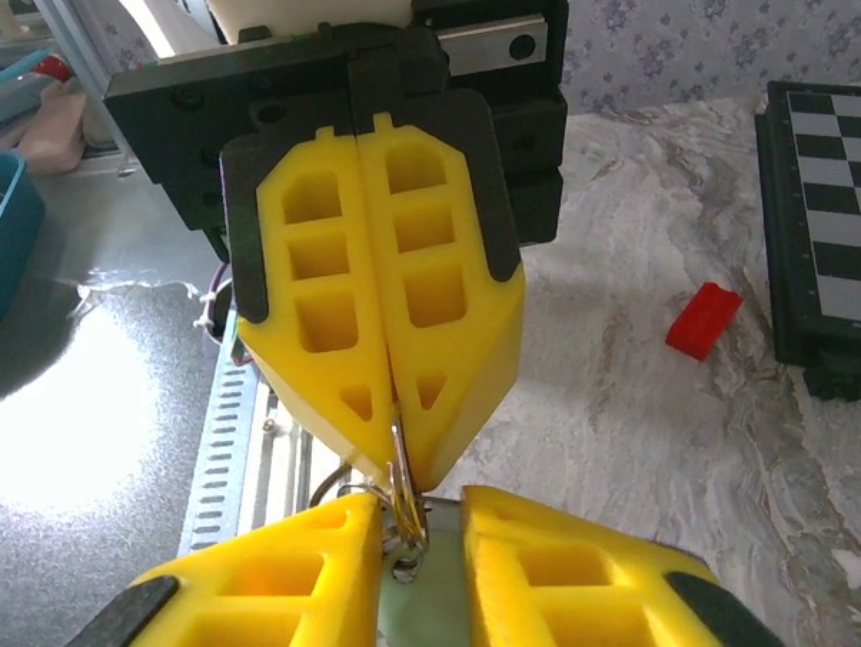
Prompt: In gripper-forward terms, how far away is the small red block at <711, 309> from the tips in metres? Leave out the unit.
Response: 0.324

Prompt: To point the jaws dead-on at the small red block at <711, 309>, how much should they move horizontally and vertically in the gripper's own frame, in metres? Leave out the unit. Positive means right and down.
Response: [+0.233, +0.119]

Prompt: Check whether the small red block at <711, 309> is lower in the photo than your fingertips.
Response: no

